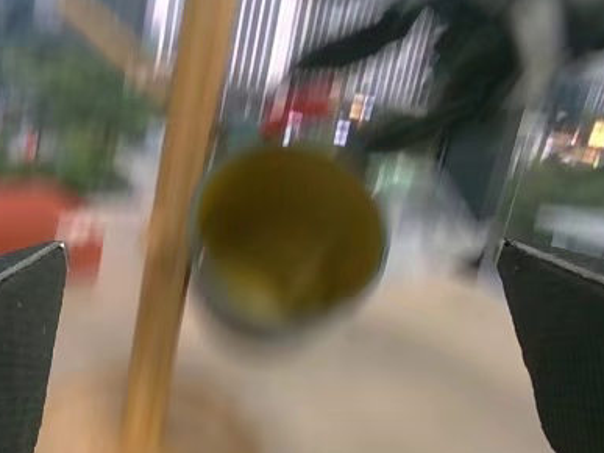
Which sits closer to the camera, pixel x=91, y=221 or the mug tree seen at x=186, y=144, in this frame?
Closer: the mug tree seen at x=186, y=144

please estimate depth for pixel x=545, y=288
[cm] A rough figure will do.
Around 9 centimeters.

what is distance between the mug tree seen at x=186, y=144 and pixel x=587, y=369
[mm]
The distance is about 199 millimeters.

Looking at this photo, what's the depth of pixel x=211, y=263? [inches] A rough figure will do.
Its depth is about 10 inches.

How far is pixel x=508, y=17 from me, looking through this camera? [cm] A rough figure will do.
31 centimeters from the camera.

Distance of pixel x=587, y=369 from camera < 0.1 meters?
yes

